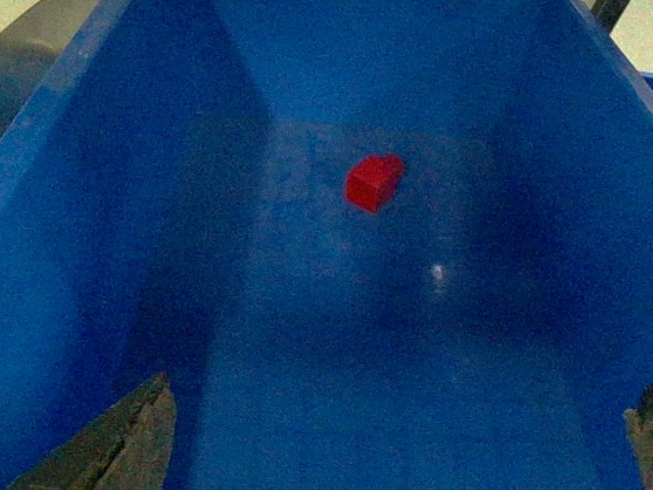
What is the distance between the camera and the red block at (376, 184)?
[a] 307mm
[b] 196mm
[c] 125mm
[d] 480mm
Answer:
d
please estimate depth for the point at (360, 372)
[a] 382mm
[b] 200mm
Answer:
a
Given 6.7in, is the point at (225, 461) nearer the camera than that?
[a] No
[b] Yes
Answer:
a
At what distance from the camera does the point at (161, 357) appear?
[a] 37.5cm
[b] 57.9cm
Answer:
a
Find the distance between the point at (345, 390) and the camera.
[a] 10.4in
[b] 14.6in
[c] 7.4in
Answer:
b
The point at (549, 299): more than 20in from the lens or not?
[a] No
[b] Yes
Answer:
a
